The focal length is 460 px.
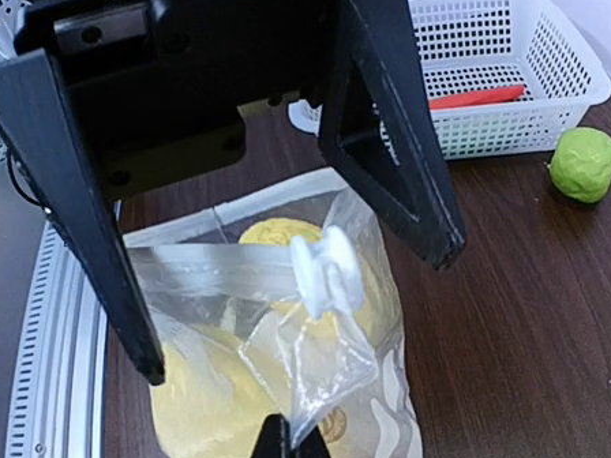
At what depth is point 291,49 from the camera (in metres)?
0.13

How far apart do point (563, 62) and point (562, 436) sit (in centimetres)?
41.7

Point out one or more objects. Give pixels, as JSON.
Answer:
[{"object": "zipper", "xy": [212, 263]}, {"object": "white slider", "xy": [328, 270]}]

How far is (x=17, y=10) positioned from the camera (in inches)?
14.69

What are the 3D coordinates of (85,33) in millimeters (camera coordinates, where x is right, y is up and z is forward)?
(-58, 51, 104)

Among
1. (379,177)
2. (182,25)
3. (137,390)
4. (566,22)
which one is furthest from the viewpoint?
(566,22)

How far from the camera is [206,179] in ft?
1.92

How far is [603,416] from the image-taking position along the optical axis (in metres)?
0.31

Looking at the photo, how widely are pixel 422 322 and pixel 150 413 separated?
10.54 inches

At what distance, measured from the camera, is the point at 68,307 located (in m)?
0.50

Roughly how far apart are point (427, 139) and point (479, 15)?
22.94 inches

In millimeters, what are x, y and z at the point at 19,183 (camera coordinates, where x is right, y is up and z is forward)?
(-483, 69, 678)

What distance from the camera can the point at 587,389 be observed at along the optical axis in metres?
0.33

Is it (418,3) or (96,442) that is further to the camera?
(418,3)

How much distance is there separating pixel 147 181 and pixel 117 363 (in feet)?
1.19

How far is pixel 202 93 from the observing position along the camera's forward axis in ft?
0.44

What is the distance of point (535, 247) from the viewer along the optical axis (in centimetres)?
42.6

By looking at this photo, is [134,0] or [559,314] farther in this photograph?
[559,314]
